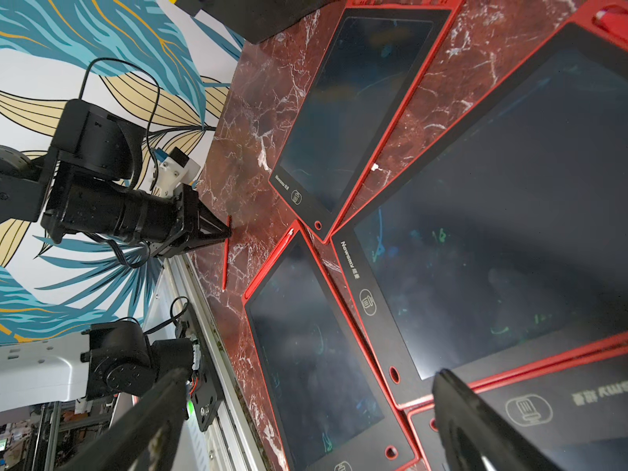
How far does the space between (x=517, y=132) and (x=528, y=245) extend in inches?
2.54

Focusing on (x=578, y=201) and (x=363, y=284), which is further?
(x=363, y=284)

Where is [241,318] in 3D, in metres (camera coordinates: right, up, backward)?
(-0.102, -0.108, -0.369)

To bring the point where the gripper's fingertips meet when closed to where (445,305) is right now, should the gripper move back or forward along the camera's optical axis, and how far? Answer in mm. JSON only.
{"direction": "forward", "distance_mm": 84}

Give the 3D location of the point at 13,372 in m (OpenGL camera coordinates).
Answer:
(-0.324, -0.138, -0.278)

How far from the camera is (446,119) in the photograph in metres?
0.201

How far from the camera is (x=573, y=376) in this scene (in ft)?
0.442

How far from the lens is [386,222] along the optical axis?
0.221 meters

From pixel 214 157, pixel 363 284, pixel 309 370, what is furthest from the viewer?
pixel 214 157

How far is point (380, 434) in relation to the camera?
20.0cm

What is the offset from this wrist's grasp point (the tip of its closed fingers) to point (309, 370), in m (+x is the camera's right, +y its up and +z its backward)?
(-0.003, -0.074, -0.164)

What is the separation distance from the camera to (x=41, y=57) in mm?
400

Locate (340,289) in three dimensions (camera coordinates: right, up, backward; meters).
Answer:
(0.024, -0.047, -0.250)

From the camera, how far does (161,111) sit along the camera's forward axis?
1.713 feet

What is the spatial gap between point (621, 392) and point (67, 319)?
85.5 centimetres

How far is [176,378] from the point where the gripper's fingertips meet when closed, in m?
0.045

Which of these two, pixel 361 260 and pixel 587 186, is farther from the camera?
pixel 361 260

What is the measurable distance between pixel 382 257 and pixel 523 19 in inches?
6.82

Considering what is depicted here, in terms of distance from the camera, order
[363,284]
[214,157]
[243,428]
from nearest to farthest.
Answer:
[363,284] < [243,428] < [214,157]

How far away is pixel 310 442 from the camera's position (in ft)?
0.810

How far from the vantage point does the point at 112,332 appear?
0.360 metres

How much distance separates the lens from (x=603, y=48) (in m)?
0.142

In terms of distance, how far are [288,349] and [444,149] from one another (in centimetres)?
23.0

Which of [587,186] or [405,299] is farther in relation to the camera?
[405,299]

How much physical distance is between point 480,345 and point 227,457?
1.120ft

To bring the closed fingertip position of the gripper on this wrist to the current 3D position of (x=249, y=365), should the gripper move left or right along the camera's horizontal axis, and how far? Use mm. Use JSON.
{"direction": "left", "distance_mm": 81}
